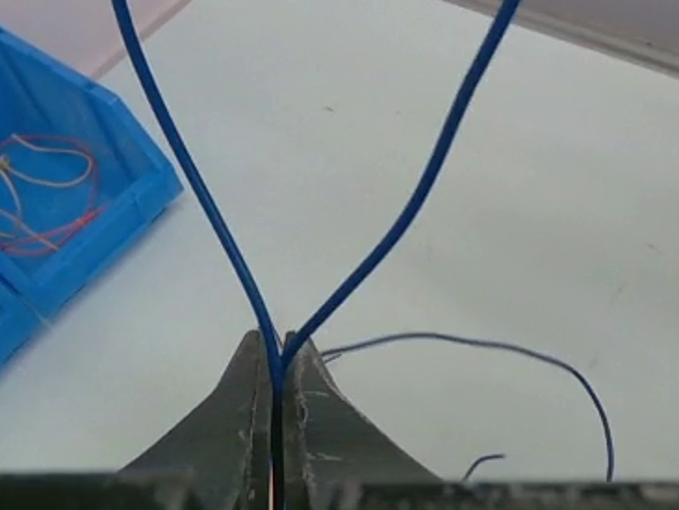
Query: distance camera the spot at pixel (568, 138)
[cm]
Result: 59.9 cm
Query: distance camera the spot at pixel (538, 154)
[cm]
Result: 59.2 cm
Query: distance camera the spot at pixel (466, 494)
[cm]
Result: 3.5 cm
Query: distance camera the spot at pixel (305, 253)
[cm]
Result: 56.8 cm
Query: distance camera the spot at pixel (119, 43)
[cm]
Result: 76.9 cm
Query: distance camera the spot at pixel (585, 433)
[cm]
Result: 46.1 cm
